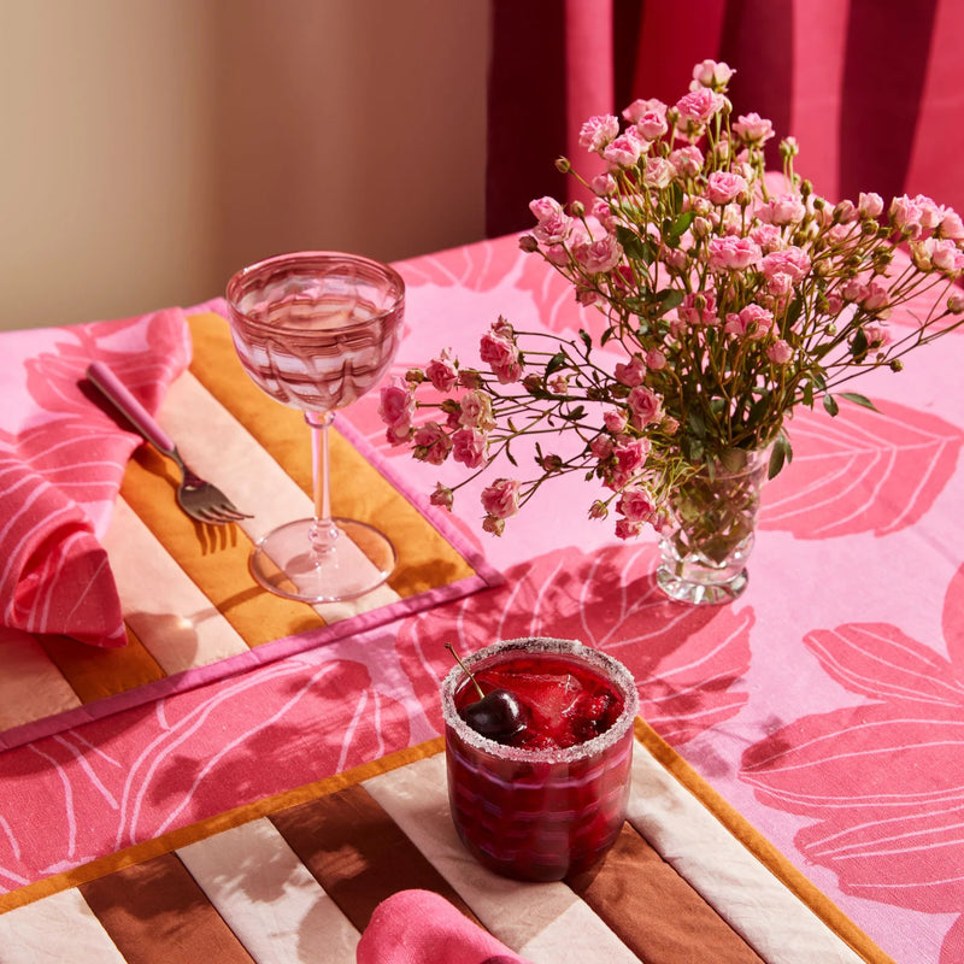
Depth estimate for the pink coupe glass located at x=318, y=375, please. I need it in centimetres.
Somewhere near 94.8 centimetres.
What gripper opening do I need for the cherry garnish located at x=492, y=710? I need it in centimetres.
2.2 centimetres, roughly.
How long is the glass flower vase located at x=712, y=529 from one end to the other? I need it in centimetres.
Around 8.0 centimetres long.
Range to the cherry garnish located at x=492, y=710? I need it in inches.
The camera is 32.4 inches from the cherry garnish located at x=492, y=710.
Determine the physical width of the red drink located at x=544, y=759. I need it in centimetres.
Roughly 7.5 centimetres.
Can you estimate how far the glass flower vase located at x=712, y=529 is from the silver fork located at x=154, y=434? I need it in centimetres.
Around 31.8 centimetres.
